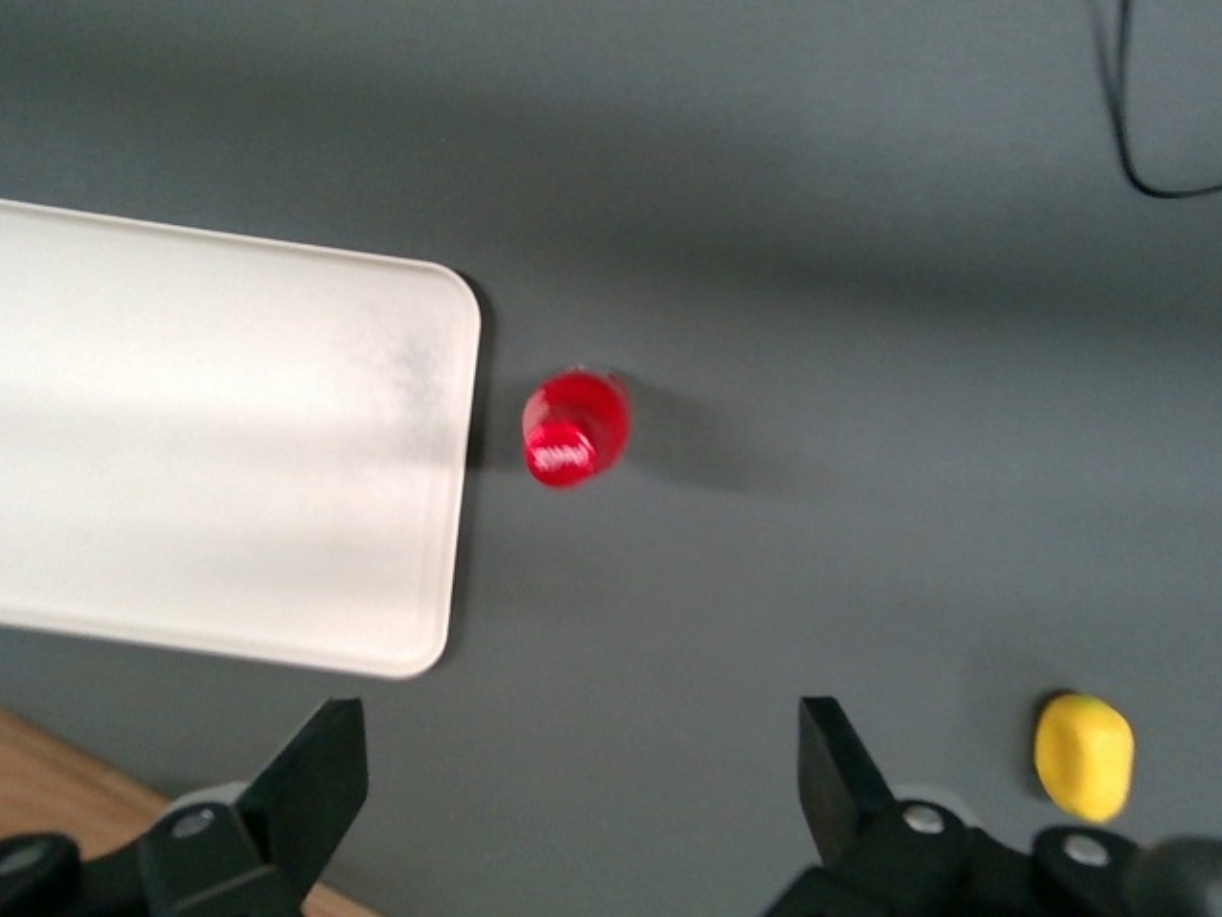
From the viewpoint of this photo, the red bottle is 280 millimeters away.
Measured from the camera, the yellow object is 465 millimeters away.
